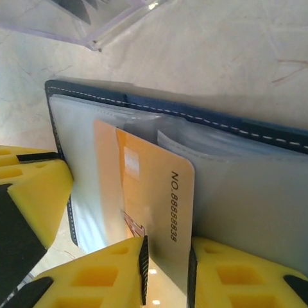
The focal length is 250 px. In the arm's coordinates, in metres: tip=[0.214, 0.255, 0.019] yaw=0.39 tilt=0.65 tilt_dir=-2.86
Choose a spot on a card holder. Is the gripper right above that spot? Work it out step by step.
Card holder: pixel (249, 131)
Where the gripper would land: (166, 249)
Gap right in the image ≈ 0.023 m
Gap up in the image ≈ 0.047 m
Image right, in the arm's axes = (cos(yaw), sin(yaw)) = (cos(0.39), sin(0.39)) = (0.925, 0.380)
Image up, in the arm's axes = (-sin(yaw), cos(yaw)) = (-0.380, 0.925)
Move = gap right × image right + gap up × image up = 0.023 × (0.925, 0.380) + 0.047 × (-0.380, 0.925) = (0.003, 0.052) m
Goal = tip + move = (0.214, 0.255) + (0.003, 0.052) = (0.217, 0.307) m
Length of the move = √(0.003² + 0.052²) = 0.052 m
Lined up (within 0.02 m)? 0.052 ≥ 0.02, so no
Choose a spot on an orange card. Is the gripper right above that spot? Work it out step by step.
Orange card: pixel (153, 186)
Where the gripper would land: (166, 249)
Gap right in the image ≈ -0.005 m
Gap up in the image ≈ 0.026 m
Image right, in the arm's axes = (cos(yaw), sin(yaw)) = (cos(0.39), sin(0.39)) = (0.925, 0.380)
Image up, in the arm's axes = (-sin(yaw), cos(yaw)) = (-0.380, 0.925)
Move = gap right × image right + gap up × image up = -0.005 × (0.925, 0.380) + 0.026 × (-0.380, 0.925) = (-0.015, 0.022) m
Goal = tip + move = (0.214, 0.255) + (-0.015, 0.022) = (0.199, 0.277) m
Length of the move = √((-0.015)² + 0.022²) = 0.027 m
Lined up (within 0.02 m)? 0.027 ≥ 0.02, so no
